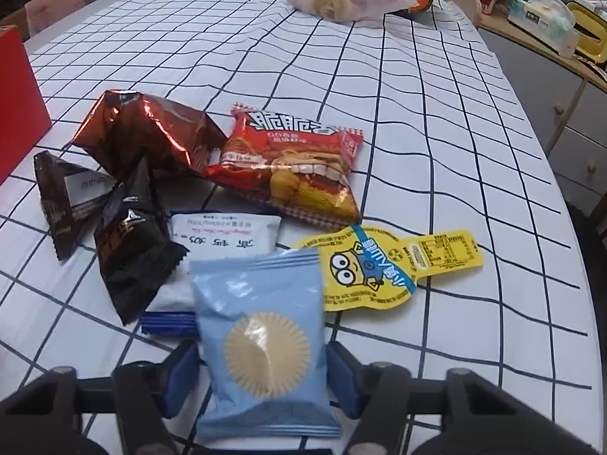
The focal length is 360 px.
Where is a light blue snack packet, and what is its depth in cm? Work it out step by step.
Location: (258, 308)
Edges: (261, 255), (269, 434)
Size in pixels = √((269 − 261)² + (434 − 255)²) = 179 px
True size ≈ 7.3 cm
Distance = focal length × true size / size in pixels = 360 × 7.3 / 179 = 14.7 cm
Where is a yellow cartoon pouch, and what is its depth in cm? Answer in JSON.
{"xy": [374, 268], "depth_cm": 18.3}
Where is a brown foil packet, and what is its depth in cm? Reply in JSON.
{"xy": [126, 126], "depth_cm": 18.5}
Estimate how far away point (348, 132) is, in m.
0.252
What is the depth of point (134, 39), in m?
0.394
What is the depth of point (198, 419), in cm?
12.9
